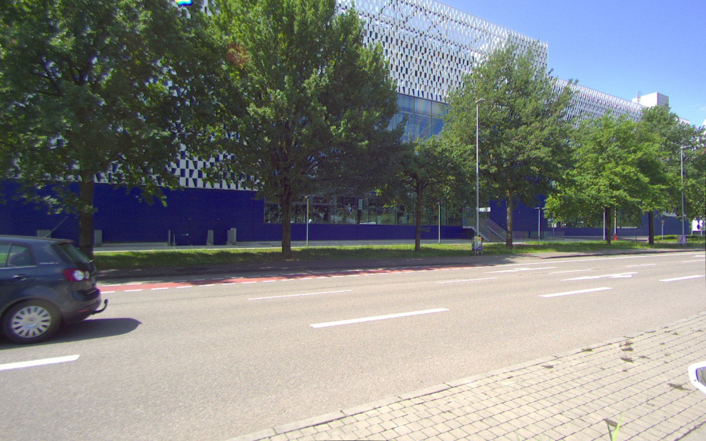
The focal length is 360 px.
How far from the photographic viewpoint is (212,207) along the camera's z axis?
33.3 metres

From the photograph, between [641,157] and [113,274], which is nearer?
[113,274]

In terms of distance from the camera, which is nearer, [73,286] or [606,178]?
[73,286]

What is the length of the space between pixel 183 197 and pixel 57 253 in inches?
1130

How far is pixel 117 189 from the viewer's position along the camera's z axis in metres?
29.9

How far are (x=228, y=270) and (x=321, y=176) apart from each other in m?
9.17

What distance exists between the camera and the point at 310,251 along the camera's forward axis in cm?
2481

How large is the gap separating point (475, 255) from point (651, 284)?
41.8 feet

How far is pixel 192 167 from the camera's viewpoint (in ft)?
106

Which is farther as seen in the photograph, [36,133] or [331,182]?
[331,182]

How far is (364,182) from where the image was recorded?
74.4 feet

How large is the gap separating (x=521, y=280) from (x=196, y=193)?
2928cm

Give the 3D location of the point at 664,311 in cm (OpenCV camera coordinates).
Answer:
(564, 155, 661)

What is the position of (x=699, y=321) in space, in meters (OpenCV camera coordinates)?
(4.86, 1.34, 5.12)

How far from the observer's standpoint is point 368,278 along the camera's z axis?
12587mm

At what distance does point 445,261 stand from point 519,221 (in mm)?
38757

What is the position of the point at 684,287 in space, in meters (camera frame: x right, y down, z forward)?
(8.67, 1.62, 9.55)

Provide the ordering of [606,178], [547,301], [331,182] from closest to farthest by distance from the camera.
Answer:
1. [547,301]
2. [331,182]
3. [606,178]

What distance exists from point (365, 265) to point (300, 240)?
16.4 m

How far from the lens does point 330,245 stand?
28.4 metres

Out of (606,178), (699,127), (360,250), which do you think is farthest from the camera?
(699,127)

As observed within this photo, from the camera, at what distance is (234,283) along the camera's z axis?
37.9ft

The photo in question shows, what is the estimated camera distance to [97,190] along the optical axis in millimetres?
29186
